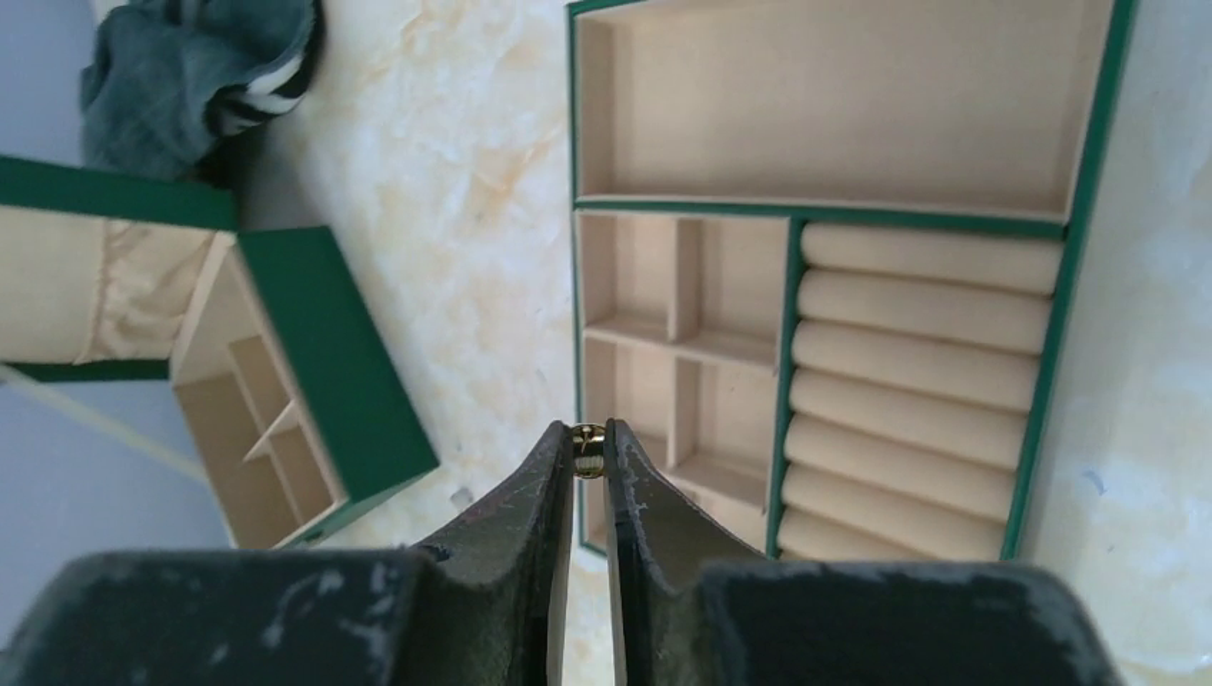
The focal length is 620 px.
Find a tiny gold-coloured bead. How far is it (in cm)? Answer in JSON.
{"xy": [586, 432], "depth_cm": 14.3}
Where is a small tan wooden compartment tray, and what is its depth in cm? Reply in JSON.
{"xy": [852, 103], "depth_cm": 18.1}
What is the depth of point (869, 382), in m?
0.178
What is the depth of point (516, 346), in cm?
30.5
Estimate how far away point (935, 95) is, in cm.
16.7
